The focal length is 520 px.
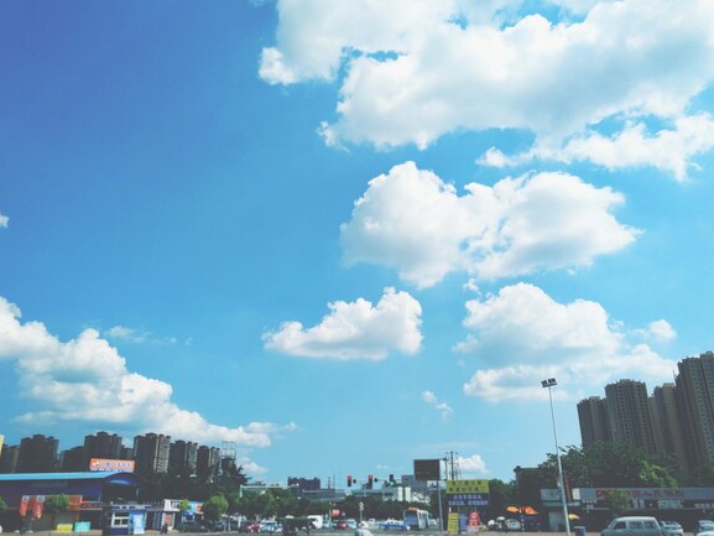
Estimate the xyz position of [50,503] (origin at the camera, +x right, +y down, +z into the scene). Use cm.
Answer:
(-3612, 2772, 6195)

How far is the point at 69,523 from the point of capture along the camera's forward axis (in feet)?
210

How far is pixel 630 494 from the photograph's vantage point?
2293 inches

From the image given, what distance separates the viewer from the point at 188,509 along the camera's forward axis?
263 ft

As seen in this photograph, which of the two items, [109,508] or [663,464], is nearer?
[109,508]

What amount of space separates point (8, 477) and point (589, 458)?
80397 mm

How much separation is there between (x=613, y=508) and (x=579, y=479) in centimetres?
1904

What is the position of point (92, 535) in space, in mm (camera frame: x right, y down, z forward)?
(-28921, 29233, 57502)

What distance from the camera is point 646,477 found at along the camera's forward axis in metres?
67.5

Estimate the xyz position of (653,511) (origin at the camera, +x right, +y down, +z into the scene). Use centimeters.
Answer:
(3326, 2732, 5865)

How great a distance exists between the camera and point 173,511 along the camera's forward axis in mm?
75709

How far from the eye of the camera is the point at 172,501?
75.3m

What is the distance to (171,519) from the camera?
75.4 m

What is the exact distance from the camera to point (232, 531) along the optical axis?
231 ft

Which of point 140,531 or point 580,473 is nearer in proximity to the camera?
point 140,531

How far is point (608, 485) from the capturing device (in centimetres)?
7055

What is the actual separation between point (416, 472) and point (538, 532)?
15693 mm

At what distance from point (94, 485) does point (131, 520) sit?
10243 millimetres

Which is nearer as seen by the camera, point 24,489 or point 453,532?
point 453,532

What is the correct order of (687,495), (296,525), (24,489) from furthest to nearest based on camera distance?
(24,489), (687,495), (296,525)

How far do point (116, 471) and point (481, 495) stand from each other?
51.6 m

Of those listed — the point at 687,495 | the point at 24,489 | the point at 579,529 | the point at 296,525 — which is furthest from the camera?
the point at 24,489

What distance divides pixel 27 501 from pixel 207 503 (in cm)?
2410
